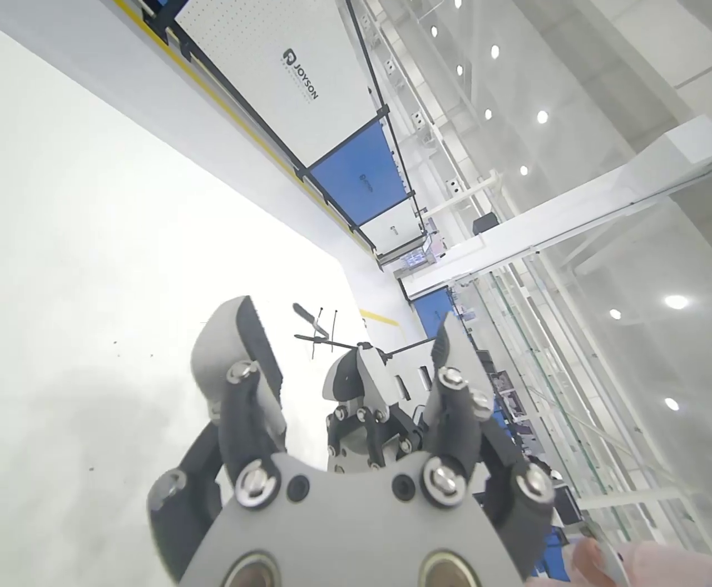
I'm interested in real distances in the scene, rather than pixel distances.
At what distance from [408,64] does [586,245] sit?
4.76m

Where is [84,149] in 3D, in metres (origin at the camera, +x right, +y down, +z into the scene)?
(-0.264, -0.158, 0.238)

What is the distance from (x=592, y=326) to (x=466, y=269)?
2551 mm

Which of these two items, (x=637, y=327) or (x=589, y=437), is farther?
(x=589, y=437)

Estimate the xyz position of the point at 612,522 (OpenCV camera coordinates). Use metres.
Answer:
(4.145, 3.375, 3.737)

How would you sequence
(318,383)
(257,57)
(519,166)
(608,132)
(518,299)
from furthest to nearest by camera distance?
(518,299) > (519,166) > (608,132) > (257,57) > (318,383)

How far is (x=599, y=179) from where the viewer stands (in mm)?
2477

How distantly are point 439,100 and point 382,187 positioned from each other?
384.8cm

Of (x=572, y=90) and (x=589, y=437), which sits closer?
(x=572, y=90)

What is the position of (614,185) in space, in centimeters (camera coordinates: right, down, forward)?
(258.3, -124.6, 240.6)

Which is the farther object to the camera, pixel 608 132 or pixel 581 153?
pixel 581 153

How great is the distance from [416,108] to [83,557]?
640.0 centimetres

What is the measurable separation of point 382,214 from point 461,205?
253.5 cm

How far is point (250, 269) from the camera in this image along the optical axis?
39.8cm

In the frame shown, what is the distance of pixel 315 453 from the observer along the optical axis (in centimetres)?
36.8

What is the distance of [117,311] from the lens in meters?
0.22

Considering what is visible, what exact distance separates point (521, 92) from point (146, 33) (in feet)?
14.05

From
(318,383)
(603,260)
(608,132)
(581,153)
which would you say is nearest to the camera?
(318,383)

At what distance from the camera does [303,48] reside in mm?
1469

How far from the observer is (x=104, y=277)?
0.712 feet

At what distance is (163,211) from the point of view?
0.29 meters

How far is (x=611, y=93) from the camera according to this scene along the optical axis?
2313 millimetres

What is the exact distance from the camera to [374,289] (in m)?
3.09
